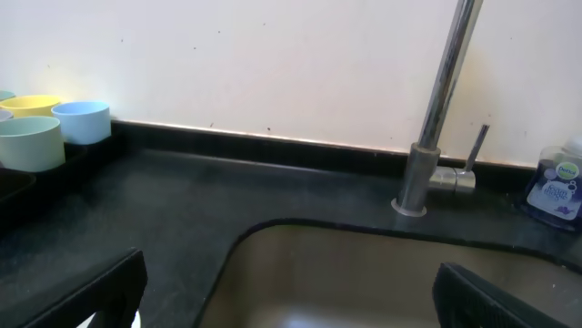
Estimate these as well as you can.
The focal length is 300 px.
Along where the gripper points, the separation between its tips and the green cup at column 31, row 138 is 0.262 meters.
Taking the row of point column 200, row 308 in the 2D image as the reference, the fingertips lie above it.
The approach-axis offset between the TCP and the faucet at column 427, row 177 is 0.263 meters.
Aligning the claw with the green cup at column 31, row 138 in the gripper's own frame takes 0.323 meters left and 0.065 meters down.
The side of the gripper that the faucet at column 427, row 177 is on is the right.
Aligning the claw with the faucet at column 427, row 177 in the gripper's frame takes 0.172 meters right and 0.116 meters down.
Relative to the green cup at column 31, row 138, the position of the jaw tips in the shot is lower.
